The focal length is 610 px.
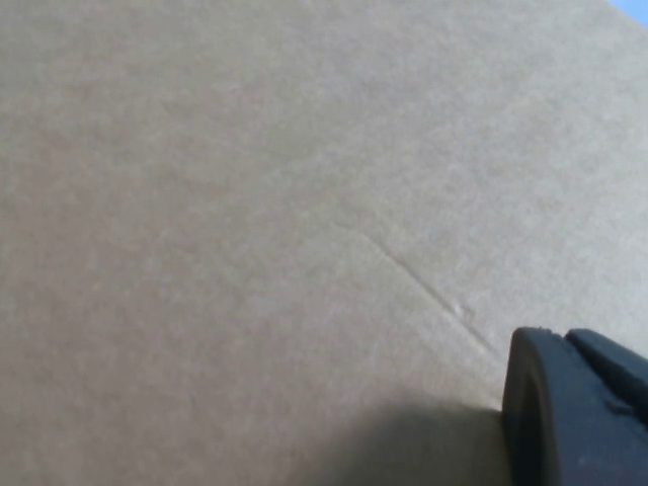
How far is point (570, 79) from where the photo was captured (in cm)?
19.4

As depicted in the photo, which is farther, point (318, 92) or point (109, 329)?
point (318, 92)

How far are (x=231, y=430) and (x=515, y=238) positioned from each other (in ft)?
0.27

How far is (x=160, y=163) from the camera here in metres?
0.14

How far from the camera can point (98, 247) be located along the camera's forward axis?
124 mm

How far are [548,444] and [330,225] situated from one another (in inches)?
2.88

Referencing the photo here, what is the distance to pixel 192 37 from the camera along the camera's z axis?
167 millimetres

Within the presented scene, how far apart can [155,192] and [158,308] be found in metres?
0.03

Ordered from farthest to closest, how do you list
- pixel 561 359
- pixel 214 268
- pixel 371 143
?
pixel 371 143 > pixel 214 268 > pixel 561 359

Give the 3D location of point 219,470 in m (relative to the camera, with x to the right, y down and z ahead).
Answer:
(-0.018, 0.037, 0.104)

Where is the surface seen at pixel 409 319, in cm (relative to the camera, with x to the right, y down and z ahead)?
(1.7, 1.5, 12.9)

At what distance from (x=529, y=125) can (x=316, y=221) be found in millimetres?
76

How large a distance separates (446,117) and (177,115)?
0.07 metres

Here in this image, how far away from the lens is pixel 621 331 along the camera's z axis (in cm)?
14.0

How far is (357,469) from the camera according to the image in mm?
109

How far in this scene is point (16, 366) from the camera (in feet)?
0.35

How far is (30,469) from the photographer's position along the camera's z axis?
0.10 m

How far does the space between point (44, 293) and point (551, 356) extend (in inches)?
3.60

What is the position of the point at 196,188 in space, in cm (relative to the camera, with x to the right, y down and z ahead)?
(-2.9, -1.3, 13.8)

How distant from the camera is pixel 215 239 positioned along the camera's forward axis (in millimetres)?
131

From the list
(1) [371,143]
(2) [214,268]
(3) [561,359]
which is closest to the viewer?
(3) [561,359]

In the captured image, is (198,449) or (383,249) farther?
(383,249)

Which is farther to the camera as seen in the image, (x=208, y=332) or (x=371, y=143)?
(x=371, y=143)
